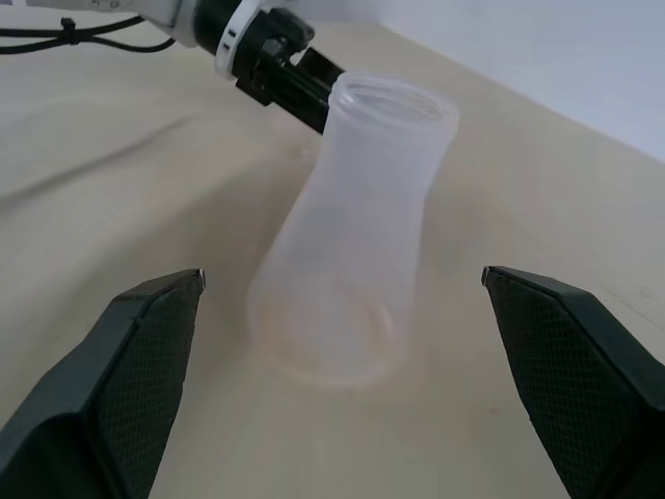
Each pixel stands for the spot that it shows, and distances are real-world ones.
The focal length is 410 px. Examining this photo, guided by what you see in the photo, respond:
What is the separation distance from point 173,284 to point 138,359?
0.071ft

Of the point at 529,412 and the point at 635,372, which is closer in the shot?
the point at 635,372

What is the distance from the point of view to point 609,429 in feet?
0.199

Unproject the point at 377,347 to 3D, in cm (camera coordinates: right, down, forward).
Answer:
(2.6, 5.2, 21.4)

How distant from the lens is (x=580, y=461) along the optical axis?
0.067 m

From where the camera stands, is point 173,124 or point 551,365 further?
point 173,124

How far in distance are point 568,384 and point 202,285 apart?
81mm

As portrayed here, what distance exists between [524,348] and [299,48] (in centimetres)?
23.1

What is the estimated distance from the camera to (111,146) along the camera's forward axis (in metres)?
0.312

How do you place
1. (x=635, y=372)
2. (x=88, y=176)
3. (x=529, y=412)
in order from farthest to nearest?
(x=88, y=176) > (x=529, y=412) > (x=635, y=372)

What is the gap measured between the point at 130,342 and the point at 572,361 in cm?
7.2

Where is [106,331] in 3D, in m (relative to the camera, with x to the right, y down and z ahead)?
(-0.035, 0.013, 0.065)

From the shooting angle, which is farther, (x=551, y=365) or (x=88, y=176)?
(x=88, y=176)

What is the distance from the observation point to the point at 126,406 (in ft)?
0.202

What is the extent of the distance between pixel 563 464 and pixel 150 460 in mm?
72

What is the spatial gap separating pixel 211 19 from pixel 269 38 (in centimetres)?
3.8

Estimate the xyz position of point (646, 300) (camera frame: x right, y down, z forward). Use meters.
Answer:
(0.235, 0.038, 0.297)

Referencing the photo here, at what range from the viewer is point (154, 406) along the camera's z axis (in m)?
0.071

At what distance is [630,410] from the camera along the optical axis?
0.057 meters

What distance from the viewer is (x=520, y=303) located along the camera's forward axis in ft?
0.274

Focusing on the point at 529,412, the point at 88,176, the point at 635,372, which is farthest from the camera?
the point at 88,176

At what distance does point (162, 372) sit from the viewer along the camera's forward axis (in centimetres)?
7.5

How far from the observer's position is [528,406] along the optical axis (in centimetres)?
8.4
